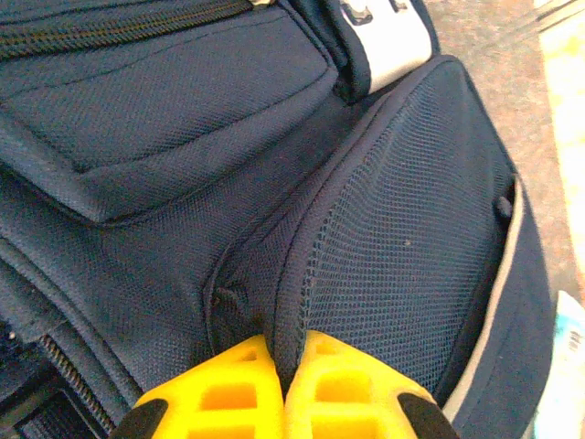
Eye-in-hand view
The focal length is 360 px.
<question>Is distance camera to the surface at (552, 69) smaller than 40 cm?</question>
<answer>no</answer>
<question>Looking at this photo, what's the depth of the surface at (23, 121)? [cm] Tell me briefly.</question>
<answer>8.4 cm, roughly.</answer>
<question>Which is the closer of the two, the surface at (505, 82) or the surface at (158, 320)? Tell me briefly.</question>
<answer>the surface at (158, 320)</answer>
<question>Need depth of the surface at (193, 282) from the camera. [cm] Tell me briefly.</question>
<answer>Depth: 10.7 cm.</answer>
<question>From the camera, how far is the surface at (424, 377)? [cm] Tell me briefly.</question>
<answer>Estimated at 12.6 cm.</answer>
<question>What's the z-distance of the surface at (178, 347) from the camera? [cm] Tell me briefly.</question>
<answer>9.8 cm from the camera.</answer>
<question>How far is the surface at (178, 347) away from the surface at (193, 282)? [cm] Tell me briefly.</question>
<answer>Around 1.9 cm.</answer>
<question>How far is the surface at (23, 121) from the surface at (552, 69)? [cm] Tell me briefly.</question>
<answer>Just about 70.7 cm.</answer>
